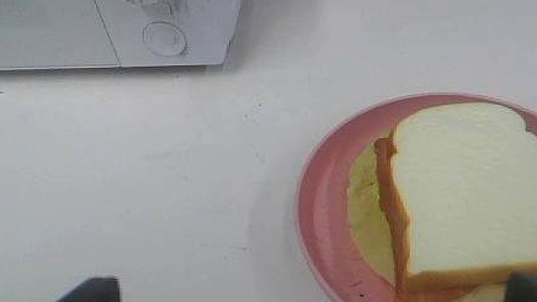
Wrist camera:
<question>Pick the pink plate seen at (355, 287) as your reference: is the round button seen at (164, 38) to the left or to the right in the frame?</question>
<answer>Left.</answer>
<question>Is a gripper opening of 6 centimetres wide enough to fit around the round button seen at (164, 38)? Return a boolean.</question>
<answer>True</answer>
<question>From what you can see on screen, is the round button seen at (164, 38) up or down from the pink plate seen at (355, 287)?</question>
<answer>Up.</answer>
